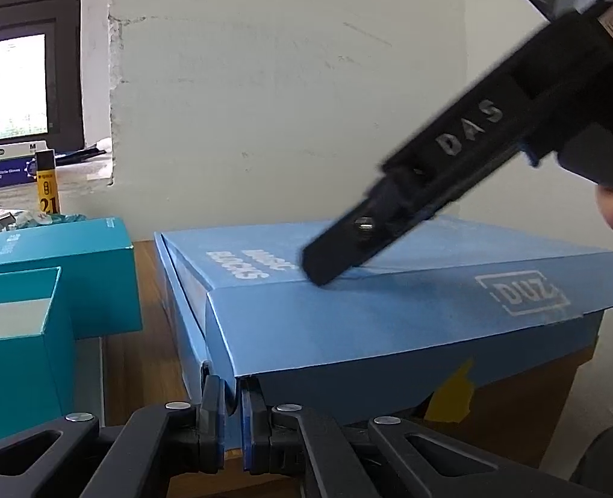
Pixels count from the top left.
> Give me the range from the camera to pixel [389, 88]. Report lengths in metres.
0.682 metres
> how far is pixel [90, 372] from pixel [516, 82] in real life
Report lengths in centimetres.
23.6 centimetres
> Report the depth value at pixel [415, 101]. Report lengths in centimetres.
70.4 centimetres
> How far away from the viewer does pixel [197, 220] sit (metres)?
0.627 metres
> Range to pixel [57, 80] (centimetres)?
124.5 centimetres
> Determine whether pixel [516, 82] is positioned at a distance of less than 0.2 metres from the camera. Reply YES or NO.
YES
